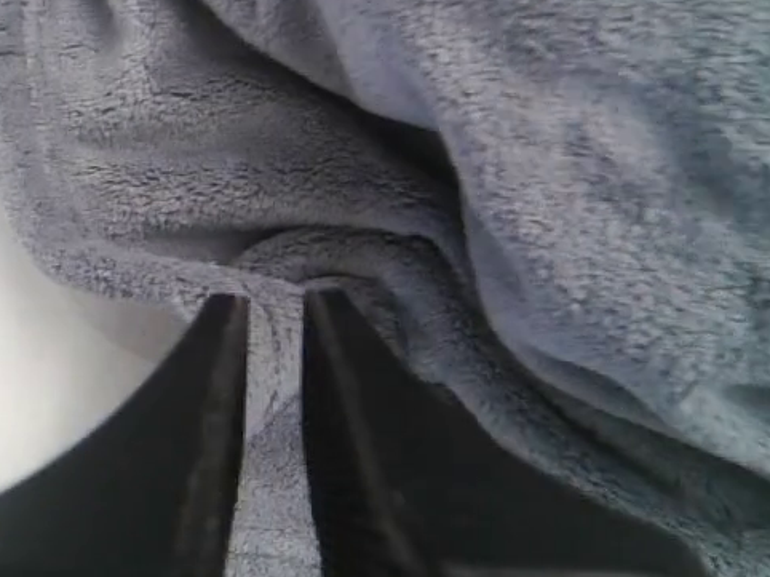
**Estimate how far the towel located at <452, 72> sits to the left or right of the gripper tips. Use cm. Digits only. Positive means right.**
3.6

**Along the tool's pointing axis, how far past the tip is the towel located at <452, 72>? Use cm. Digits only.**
5.7

